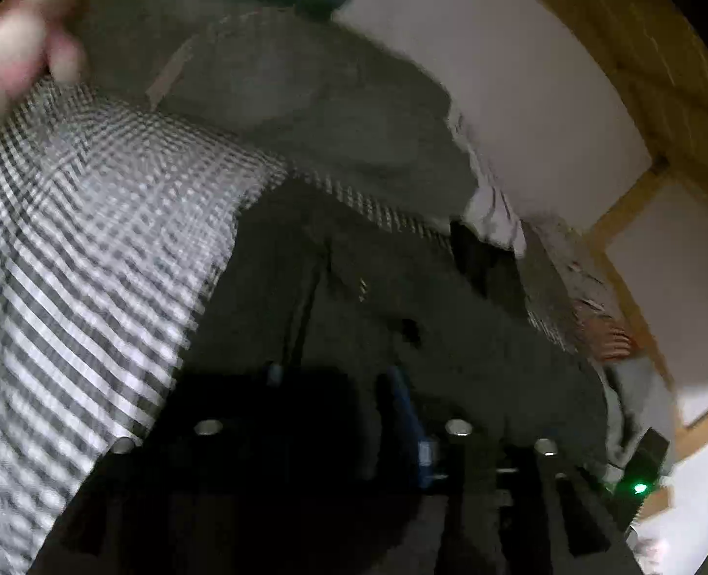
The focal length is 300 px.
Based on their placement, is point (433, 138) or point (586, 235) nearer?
point (433, 138)

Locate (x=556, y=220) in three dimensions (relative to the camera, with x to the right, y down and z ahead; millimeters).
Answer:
(912, -304, 1100)

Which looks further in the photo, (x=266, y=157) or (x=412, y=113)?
(x=412, y=113)

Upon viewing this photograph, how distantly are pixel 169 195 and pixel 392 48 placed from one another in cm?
103.3

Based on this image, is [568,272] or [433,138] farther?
[568,272]

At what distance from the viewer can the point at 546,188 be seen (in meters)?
1.112

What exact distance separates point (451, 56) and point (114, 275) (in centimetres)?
118.5

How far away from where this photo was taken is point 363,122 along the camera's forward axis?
362 millimetres

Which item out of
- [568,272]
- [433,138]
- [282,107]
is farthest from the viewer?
[568,272]

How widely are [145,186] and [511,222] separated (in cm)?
56.9

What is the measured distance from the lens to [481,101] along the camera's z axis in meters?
0.913

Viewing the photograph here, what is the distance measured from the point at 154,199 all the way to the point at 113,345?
0.130 m

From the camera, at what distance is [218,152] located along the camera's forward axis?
279mm

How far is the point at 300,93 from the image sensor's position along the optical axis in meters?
0.322

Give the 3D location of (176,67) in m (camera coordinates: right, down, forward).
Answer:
(-0.222, -0.288, 0.256)

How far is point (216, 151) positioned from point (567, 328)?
0.818 m

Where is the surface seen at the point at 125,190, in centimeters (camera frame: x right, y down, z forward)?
(-18.3, -8.0, 18.1)

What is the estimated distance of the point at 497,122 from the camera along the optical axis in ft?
3.157

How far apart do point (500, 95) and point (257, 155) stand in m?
1.063

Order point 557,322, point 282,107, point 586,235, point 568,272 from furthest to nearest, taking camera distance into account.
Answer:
point 586,235
point 568,272
point 557,322
point 282,107

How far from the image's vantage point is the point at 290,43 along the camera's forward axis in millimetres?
352

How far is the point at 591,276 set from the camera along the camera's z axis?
863 mm

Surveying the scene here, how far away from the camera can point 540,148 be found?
3.275 feet
